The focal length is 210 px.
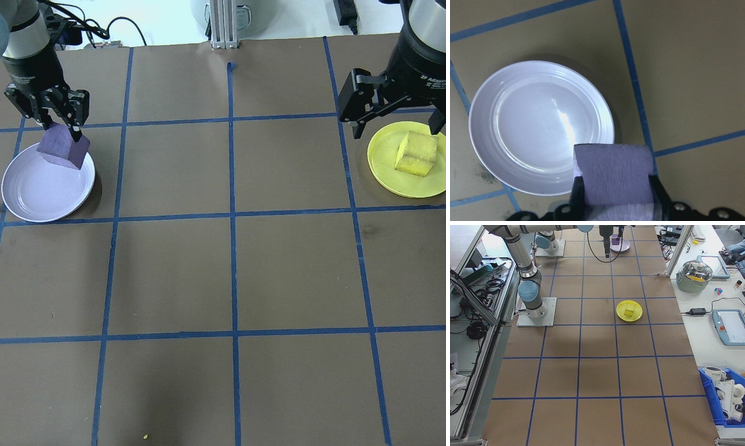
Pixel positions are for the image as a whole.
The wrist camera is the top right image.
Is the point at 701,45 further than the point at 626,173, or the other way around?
the point at 701,45

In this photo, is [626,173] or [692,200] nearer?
[626,173]

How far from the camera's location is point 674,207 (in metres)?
0.111

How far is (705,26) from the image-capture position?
28.0 cm

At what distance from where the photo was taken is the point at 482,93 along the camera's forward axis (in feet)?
0.947

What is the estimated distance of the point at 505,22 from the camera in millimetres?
278

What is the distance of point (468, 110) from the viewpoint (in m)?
0.313

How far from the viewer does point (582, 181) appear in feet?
0.473

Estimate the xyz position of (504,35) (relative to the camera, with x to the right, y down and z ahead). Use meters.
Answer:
(-0.122, -0.098, 0.282)

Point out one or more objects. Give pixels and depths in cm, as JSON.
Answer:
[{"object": "lavender plate", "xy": [518, 129], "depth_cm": 32.0}, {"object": "purple block", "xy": [613, 173], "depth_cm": 15.2}]

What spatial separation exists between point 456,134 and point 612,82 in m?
0.247

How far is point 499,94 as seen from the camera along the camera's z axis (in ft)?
0.980

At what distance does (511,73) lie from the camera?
28.5 centimetres

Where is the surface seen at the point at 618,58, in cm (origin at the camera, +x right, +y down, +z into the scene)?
(2.9, -7.1, 29.2)

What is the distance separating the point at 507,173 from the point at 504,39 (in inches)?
7.63

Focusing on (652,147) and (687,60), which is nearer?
(687,60)

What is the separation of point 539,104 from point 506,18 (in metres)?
0.121

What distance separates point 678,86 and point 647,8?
11.5cm
